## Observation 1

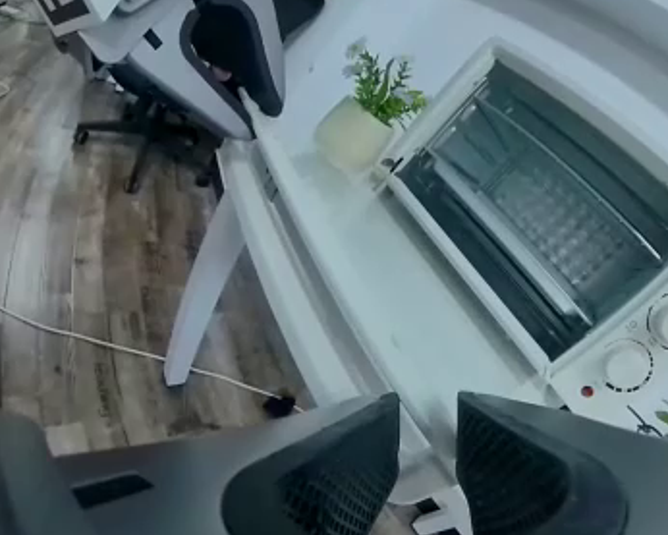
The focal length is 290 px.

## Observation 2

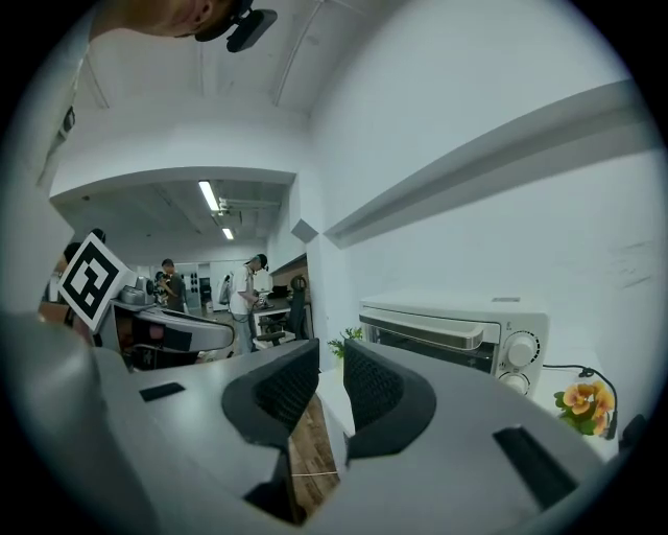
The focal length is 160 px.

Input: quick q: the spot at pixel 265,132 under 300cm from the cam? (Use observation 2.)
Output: Yes.
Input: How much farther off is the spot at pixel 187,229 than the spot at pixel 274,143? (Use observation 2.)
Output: Approx. 268.7cm.
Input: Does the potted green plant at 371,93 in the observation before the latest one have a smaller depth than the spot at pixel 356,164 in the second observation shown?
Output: Yes.
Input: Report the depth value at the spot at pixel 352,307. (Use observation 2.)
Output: Approx. 129.3cm.
